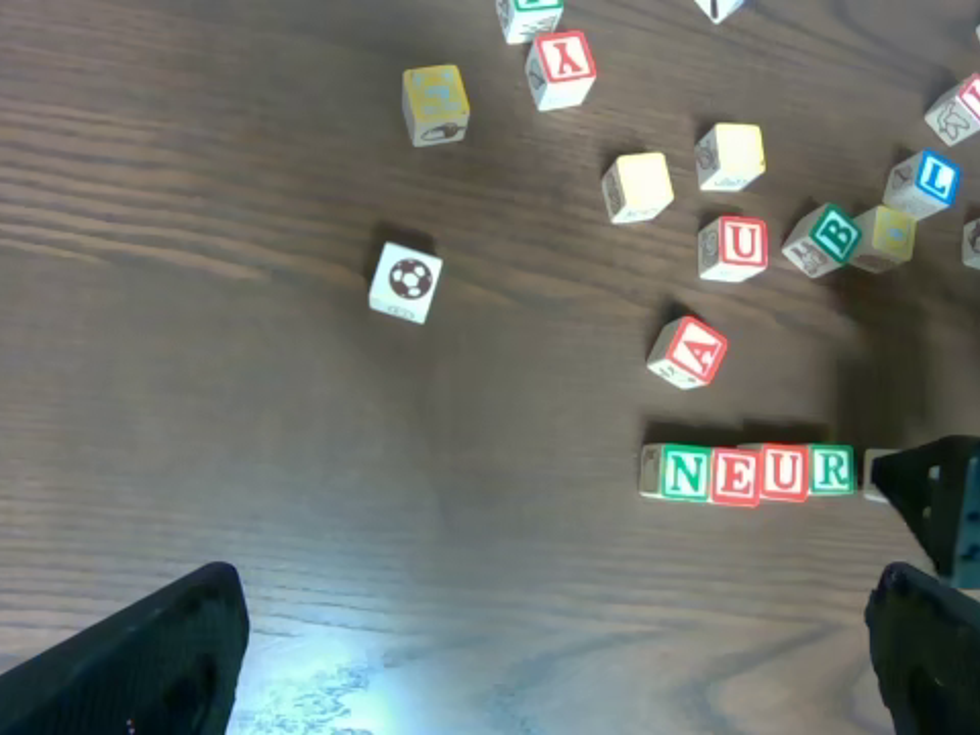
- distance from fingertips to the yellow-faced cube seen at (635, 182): 31.6cm.
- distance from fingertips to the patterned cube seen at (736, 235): 33.1cm.
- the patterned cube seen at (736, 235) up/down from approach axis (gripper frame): Down 2.8cm.
